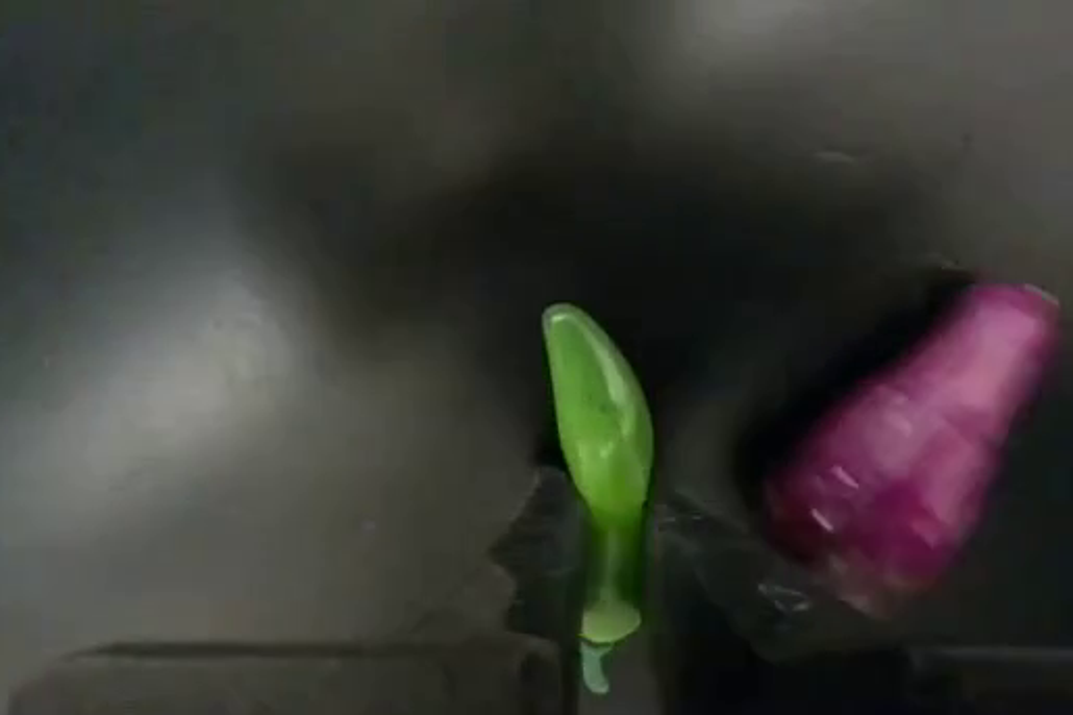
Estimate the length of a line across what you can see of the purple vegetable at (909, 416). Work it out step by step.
True size ~ 2.0 cm
Edge pixels: (868, 382), (986, 481)
Apparent size = sqrt((986 - 868)**2 + (481 - 382)**2) = 154 px
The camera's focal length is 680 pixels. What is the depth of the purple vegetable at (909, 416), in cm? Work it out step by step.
Depth = focal length * true size / apparent size = 680 * 2.0 / 154 = 8.8 cm
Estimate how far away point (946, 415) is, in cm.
9.0
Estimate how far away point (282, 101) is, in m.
0.094
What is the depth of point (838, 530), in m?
0.094
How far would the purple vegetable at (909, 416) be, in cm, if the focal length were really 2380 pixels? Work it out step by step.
Depth = focal length * true size / apparent size = 2380 * 2.0 / 154 = 30.9 cm
